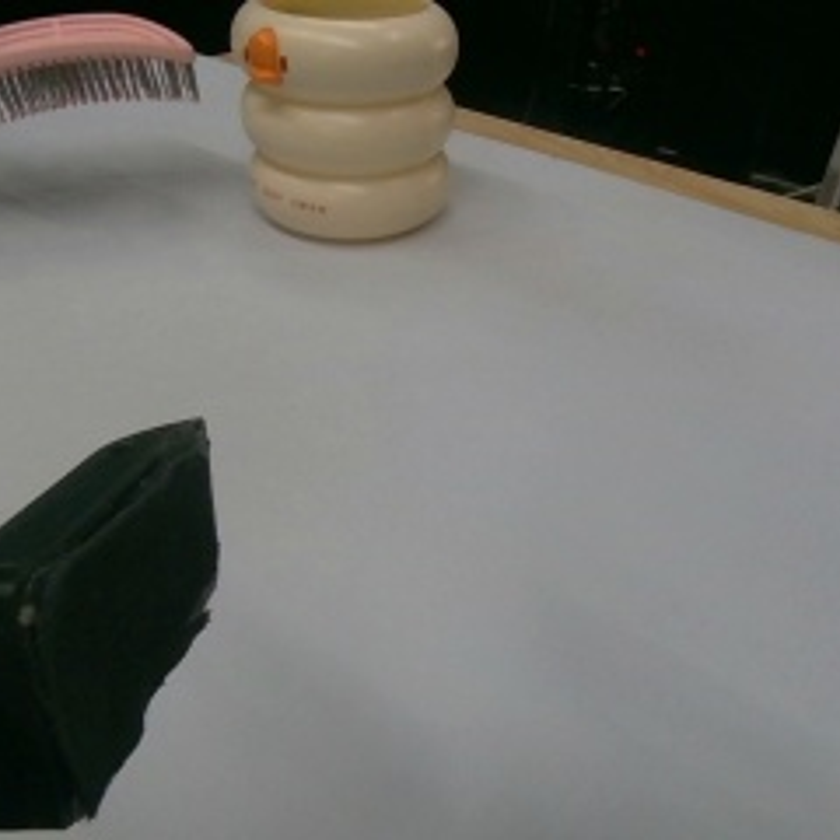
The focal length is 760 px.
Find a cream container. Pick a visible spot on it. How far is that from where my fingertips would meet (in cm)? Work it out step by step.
Where the fingertips would meet: pixel (520, 463), depth ~ 11.2 cm
Cream container: pixel (351, 120), depth ~ 33.1 cm
Ahead = object depth - fingertip depth = 33.1 - 11.2 = 21.9 cm
Right of the fingertips ~ -5.6 cm
Down from the fingertips ~ -13.6 cm
Distance = sqrt(ahead**2 + right**2 + down**2) = sqrt(21.9**2 + (-5.6)**2 + (-13.6)**2) = 26.4 cm
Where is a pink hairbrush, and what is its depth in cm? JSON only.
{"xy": [50, 64], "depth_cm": 34.8}
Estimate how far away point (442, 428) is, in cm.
26.4
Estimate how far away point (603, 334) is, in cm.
31.6
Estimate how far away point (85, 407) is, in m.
0.264
